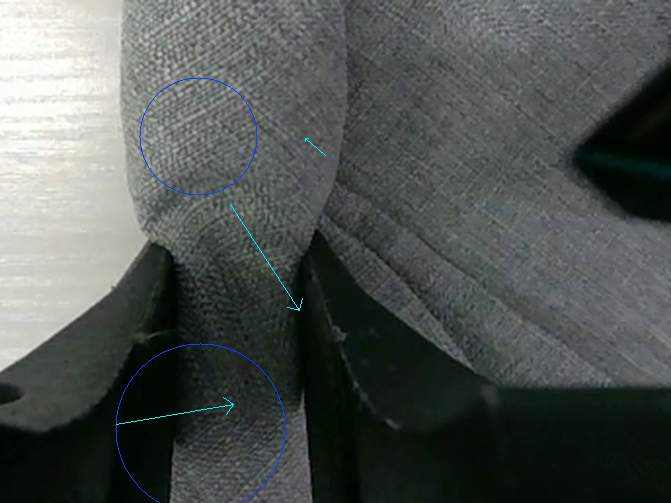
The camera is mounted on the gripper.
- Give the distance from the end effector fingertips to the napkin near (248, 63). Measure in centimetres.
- about 4.2 cm
